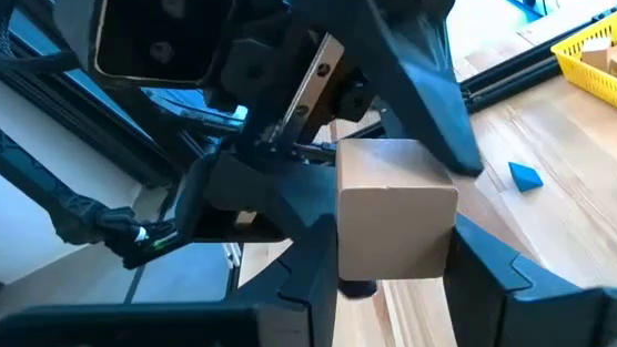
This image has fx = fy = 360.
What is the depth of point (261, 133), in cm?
15.5
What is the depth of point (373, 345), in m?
0.398
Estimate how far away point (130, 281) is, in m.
2.169
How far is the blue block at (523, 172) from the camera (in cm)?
44.4
